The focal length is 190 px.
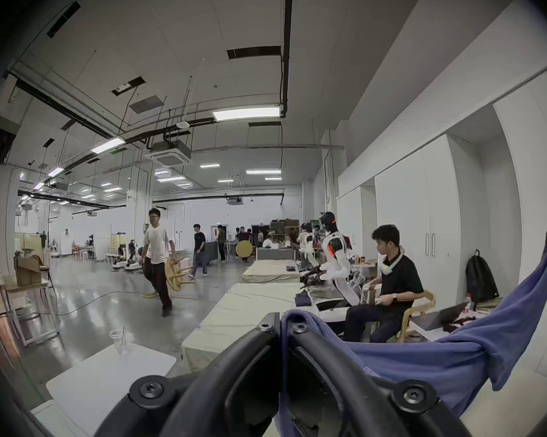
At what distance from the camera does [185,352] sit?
1033 millimetres

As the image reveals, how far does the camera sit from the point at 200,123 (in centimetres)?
335.5

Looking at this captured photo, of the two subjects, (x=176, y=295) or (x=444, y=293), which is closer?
(x=444, y=293)

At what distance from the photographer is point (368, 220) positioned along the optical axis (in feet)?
11.751

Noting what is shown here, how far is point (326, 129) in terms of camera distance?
637.6cm

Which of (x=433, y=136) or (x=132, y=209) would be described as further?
(x=132, y=209)

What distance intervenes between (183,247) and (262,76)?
19.843 ft

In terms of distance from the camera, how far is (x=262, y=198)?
744.7 centimetres

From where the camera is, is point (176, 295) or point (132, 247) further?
point (132, 247)

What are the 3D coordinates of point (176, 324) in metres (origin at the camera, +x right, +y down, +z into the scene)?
(-1.431, 1.493, 2.209)

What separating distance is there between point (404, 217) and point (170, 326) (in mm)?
3621

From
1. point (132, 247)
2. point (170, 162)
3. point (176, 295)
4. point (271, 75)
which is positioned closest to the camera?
point (176, 295)

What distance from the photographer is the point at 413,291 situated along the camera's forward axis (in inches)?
44.72

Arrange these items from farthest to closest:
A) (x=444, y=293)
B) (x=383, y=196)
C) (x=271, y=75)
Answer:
(x=271, y=75)
(x=383, y=196)
(x=444, y=293)

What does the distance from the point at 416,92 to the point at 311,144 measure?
12.700ft

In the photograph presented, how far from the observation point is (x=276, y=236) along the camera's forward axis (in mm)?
7004

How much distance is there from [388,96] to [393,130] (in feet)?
5.603

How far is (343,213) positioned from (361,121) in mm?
2814

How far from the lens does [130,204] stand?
6.157 meters

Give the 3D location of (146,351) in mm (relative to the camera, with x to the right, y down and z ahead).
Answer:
(-663, 650, 645)

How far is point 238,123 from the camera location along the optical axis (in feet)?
19.448

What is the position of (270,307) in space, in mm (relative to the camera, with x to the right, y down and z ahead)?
(-41, 970, 1892)

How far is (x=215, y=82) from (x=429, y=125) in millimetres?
4864
